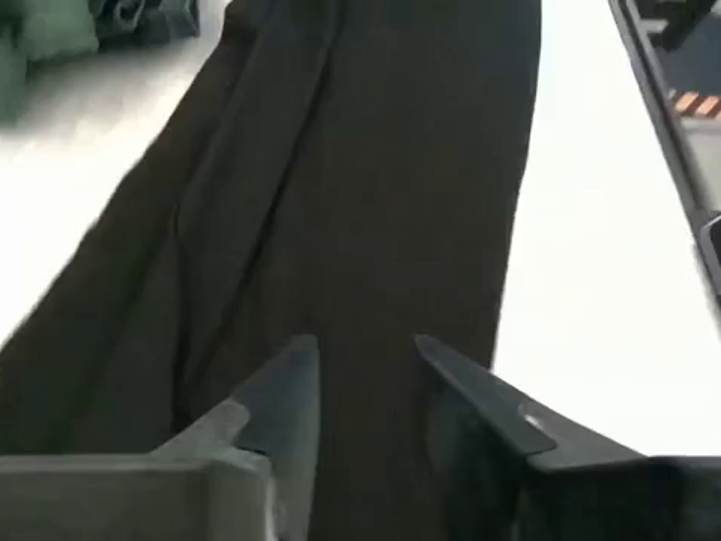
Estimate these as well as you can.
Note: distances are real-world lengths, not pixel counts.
> Compute the norm of the vector from the point at x=427, y=414 to the point at x=696, y=377. Roughly is fine.
My estimate is 9 in.
> What is the Euclidean distance between the point at x=561, y=101 and the point at x=51, y=293? Roughly is fine.
Looks like 13 in.
> How far into the scene is the point at x=696, y=377, counting from the camera? Roughly is fine.
The camera is 10 in from the point at x=696, y=377.
> Who's farther from the camera here, the point at x=427, y=414 or the point at x=51, y=293?
I'd go with the point at x=51, y=293.
> What depth would a depth sensor at the camera report for the point at x=65, y=408? Roughly is fine.
The depth is 8 in.
> What's the z-distance of the point at x=215, y=359 from the camera? Roughly is fine.
Around 9 in.
> Estimate depth: the point at x=561, y=101. Roughly is fine.
Maybe 13 in.
